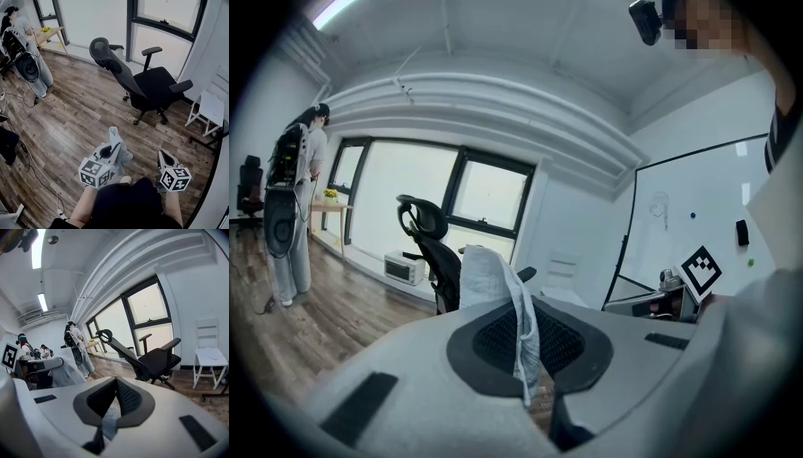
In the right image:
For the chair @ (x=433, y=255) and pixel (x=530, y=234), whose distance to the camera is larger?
Pixel (x=530, y=234)
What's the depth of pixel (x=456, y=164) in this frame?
140 cm
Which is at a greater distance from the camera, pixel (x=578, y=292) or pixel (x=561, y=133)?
Pixel (x=578, y=292)
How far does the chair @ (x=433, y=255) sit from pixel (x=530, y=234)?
96 cm
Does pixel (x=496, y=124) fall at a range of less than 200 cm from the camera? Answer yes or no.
Yes
